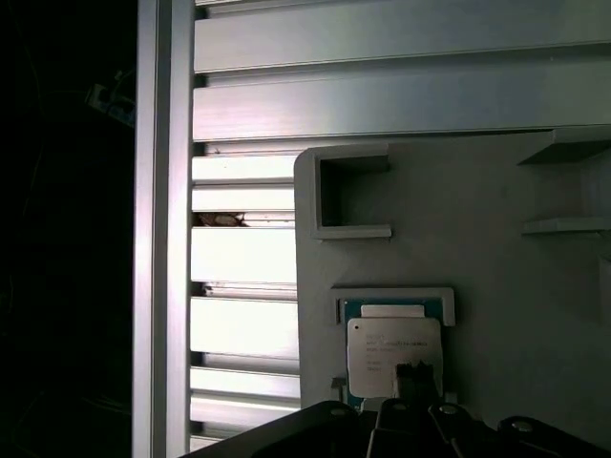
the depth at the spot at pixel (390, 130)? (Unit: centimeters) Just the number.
19.1
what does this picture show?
it's a close view of a robot gripper over a processor chip held in a grey fixture on a slotted metal table.
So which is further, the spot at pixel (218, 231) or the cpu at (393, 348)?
spot at pixel (218, 231)
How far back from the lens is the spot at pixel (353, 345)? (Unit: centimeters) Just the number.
17.4
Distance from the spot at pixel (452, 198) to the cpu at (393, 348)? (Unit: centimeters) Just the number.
7.5
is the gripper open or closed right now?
it looks closed or nearly so, though the fingers are dark and hard to make out.
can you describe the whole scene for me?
a dark gripper reaches in from the bottom edge over a grey plate with raised holders on it, and a silver and teal computer chip sits in one of them. the plate rests on a surface of slotted metal bars, brightly lit in the middle. the left side past the metal edge is almost completely dark.
